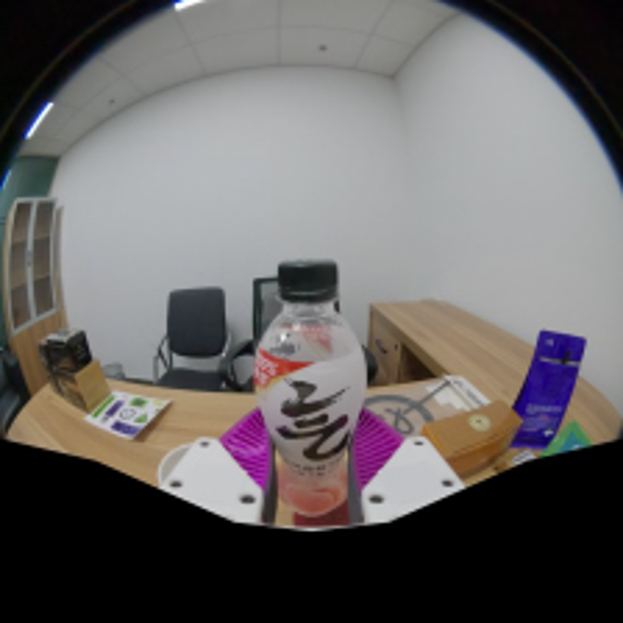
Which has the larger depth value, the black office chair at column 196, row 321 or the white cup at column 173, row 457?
The black office chair is deeper.

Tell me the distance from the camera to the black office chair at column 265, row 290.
It's about 1.166m away.

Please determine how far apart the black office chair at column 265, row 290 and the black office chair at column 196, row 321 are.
Best guess: 0.458m.

